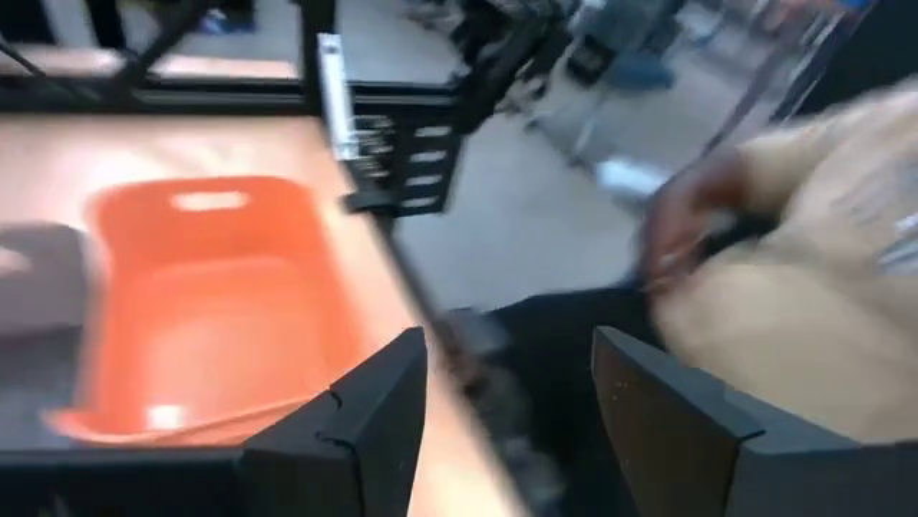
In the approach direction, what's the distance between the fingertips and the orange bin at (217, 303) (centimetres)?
Along where the gripper points, the separation between its tips and the orange bin at (217, 303) is 23.3 centimeters.
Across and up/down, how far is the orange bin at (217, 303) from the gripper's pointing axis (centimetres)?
The sideways and vertical offset from the gripper's axis to the orange bin at (217, 303) is 20.4 centimeters left and 9.8 centimeters down.
